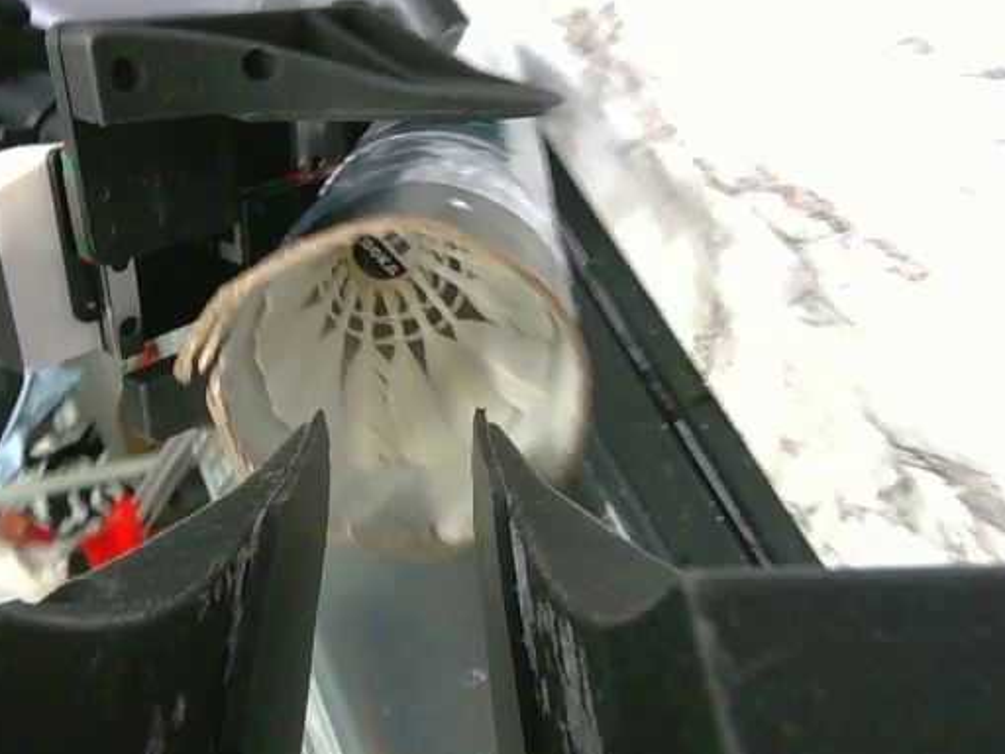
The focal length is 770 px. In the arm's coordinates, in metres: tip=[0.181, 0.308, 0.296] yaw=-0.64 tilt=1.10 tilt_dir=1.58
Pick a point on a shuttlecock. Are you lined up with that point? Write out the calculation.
Shuttlecock: pixel (389, 338)
Going straight down, the gripper lands at: (428, 428)
Offset right in the image ≈ -0.015 m
Offset up in the image ≈ 0.017 m
Image right, in the arm's axes = (cos(yaw), sin(yaw)) = (cos(-0.64), sin(-0.64)) = (0.802, -0.597)
Image up, in the arm's axes = (-sin(yaw), cos(yaw)) = (0.597, 0.802)
Move = offset right × image right + offset up × image up = -0.015 × (0.802, -0.597) + 0.017 × (0.597, 0.802) = (-0.002, 0.023) m
Goal = tip + move = (0.181, 0.308) + (-0.002, 0.023) = (0.179, 0.331) m
Distance to move = √((-0.002)² + 0.023²) = 0.023 m
Lined up (within 0.02 m)? 0.023 ≥ 0.02, so no
